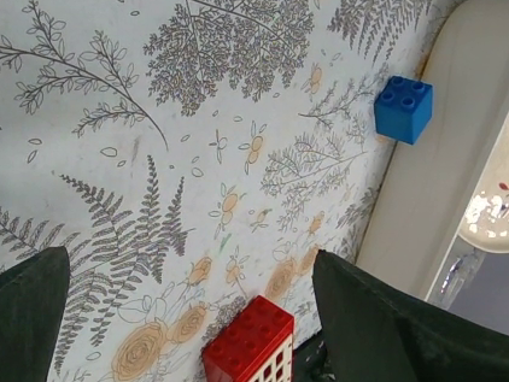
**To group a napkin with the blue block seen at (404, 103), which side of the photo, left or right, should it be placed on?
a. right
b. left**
a. right

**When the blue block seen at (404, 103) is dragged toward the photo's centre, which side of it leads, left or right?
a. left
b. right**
a. left

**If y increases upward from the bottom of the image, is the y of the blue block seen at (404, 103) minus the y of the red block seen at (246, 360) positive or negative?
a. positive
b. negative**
a. positive

